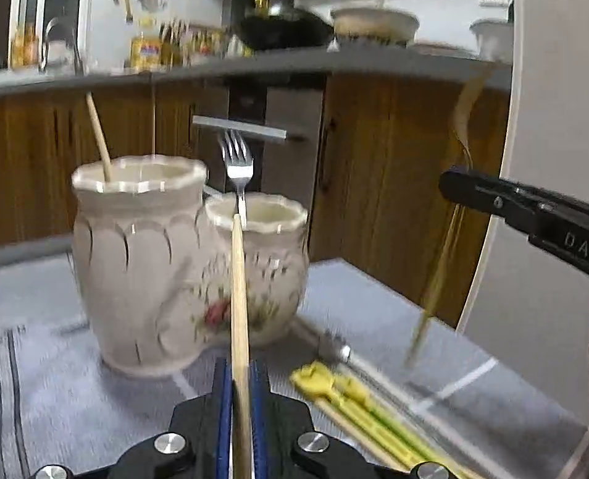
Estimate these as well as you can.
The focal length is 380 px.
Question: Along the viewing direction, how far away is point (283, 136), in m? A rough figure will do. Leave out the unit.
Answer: 0.80

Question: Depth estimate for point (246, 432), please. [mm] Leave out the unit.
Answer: 98

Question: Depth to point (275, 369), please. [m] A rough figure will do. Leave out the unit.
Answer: 0.26

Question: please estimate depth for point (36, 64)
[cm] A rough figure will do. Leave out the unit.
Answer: 153

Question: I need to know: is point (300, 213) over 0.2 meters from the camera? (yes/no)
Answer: yes

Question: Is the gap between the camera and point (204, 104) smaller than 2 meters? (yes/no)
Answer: yes

